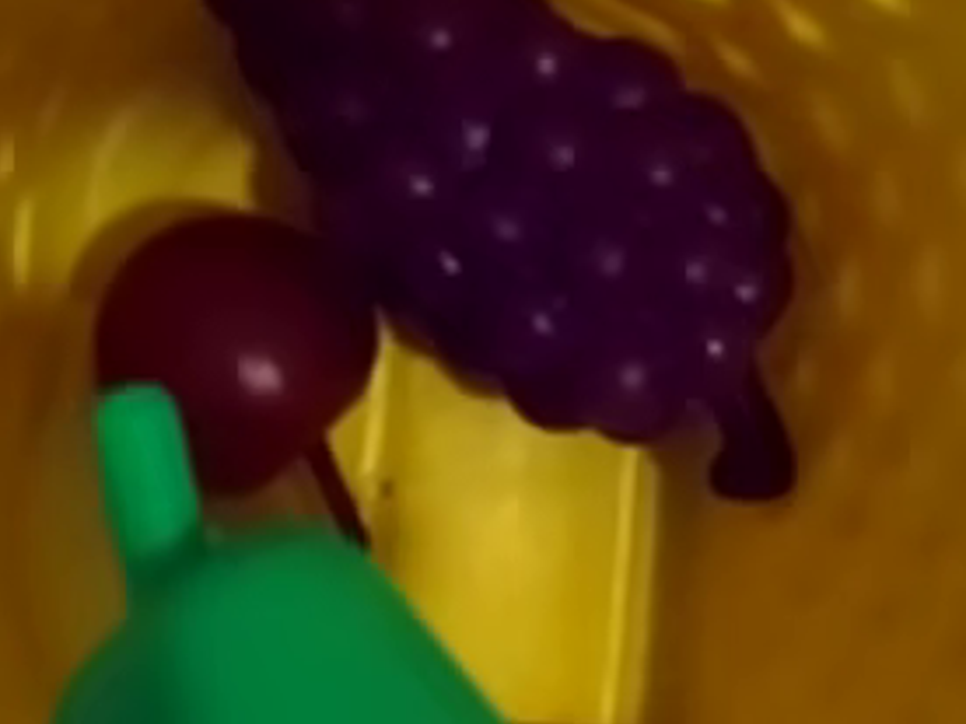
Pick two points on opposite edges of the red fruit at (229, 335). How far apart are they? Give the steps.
Physical size ≈ 4.5 cm
Opposite edges: (143, 246), (323, 432)
Apparent size = sqrt((323 - 143)^2 + (432 - 246)^2) = 259 px
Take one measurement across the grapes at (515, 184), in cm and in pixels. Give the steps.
Physical size ≈ 6.3 cm
Opposite edges: (428, 352), (592, 36)
Apparent size = sqrt((592 - 428)^2 + (352 - 36)^2) = 356 px
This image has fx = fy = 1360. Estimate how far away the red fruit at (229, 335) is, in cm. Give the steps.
Depth = focal length * physical size / apparent size = 1360 * 4.5 / 259 = 23.6 cm
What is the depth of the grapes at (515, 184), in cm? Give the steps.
Depth = focal length * physical size / apparent size = 1360 * 6.3 / 356 = 24.1 cm
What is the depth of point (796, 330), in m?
0.234
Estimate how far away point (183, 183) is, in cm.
25.2
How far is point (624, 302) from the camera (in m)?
0.226
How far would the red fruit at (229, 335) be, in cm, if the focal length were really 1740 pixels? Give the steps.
Depth = focal length * physical size / apparent size = 1740 * 4.5 / 259 = 30.2 cm
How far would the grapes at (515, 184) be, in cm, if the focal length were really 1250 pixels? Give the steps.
Depth = focal length * physical size / apparent size = 1250 * 6.3 / 356 = 22.1 cm
